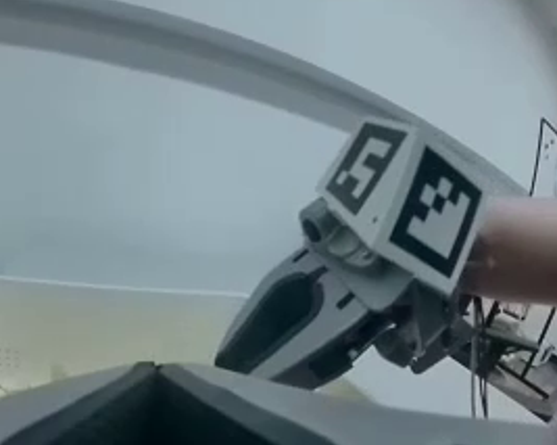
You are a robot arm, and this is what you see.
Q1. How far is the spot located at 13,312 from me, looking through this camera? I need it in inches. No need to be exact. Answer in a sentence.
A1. The distance from the camera to the spot located at 13,312 is 10 in.

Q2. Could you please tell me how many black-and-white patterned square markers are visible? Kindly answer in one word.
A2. Two

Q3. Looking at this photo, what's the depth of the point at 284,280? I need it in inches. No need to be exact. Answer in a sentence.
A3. In this image, the depth of the point at 284,280 is roughly 10 in.

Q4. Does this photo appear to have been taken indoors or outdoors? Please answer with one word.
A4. Indoors

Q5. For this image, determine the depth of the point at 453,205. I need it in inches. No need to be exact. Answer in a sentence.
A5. From where the picture was taken, the point at 453,205 is about 7 in away.

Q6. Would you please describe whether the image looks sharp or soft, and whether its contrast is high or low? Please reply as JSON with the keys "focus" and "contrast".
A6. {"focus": "soft", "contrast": "low"}

